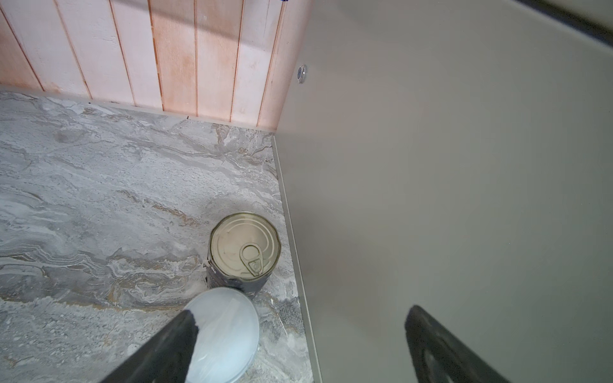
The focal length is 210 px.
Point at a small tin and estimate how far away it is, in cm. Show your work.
Location: (243, 244)
Edges: (209, 244), (277, 261)
Size in pixels = sqrt((277 - 209)**2 + (261 - 244)**2) = 70 px
True size ~ 7.0 cm
Depth = focal length * true size / size in pixels = 210 * 7.0 / 70 = 21.0 cm
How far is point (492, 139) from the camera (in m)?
0.107
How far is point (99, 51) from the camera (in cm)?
36.6
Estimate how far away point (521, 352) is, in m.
0.095
